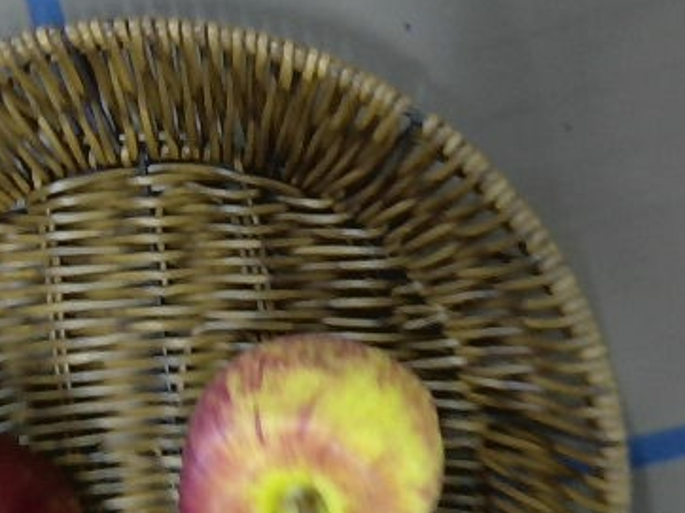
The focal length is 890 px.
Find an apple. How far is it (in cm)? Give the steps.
Pixel: (313, 438)
Edge pixels: (182, 459), (432, 509)
Span in the image = √((432 - 182)² + (509 - 459)²) = 255 px
Physical span ≈ 6.6 cm
Depth = focal length · physical span / span in the image = 890 · 6.6 / 255 = 23.0 cm
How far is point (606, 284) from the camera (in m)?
0.276
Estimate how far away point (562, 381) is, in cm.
25.2
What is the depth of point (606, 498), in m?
0.249
